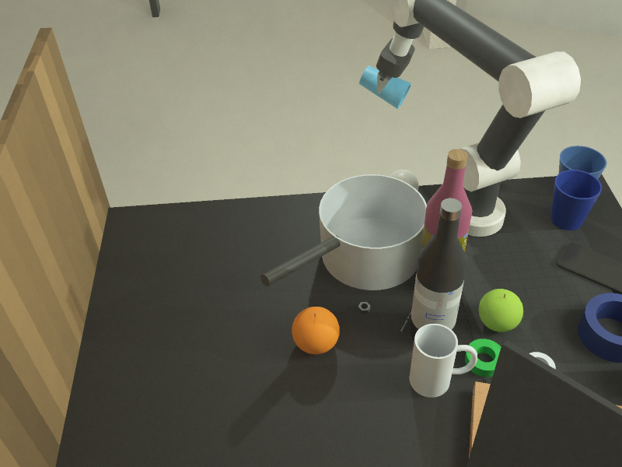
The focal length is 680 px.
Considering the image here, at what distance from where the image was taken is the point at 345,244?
118.9 cm

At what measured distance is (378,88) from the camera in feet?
5.065

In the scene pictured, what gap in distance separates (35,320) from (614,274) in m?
1.004

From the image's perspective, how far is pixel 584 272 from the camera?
1.259 metres

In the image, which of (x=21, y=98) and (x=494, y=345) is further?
(x=494, y=345)

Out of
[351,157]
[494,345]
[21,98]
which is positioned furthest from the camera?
[351,157]

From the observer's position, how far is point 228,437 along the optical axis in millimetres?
1056

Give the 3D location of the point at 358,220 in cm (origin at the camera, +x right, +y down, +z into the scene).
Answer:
(9.8, -2.6, 138.4)

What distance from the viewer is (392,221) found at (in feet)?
4.522

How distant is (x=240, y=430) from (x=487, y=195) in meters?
0.634

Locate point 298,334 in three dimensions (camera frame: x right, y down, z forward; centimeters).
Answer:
(-2.1, 16.7, 112.3)

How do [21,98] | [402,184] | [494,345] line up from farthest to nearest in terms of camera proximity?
[402,184] → [494,345] → [21,98]

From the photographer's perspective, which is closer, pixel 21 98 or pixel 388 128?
pixel 21 98

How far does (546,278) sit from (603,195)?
287 mm

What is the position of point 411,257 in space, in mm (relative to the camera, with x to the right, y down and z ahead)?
(183, 43, 1230)

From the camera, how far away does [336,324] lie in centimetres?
113.4

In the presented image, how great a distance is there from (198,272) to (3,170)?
0.462 m

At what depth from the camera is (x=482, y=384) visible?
1.075 m

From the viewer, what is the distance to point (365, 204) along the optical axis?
1364mm

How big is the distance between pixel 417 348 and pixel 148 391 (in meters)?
0.449

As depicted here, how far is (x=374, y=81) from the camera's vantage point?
1564mm

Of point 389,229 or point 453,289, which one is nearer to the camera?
point 453,289

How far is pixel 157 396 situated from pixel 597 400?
73.4cm
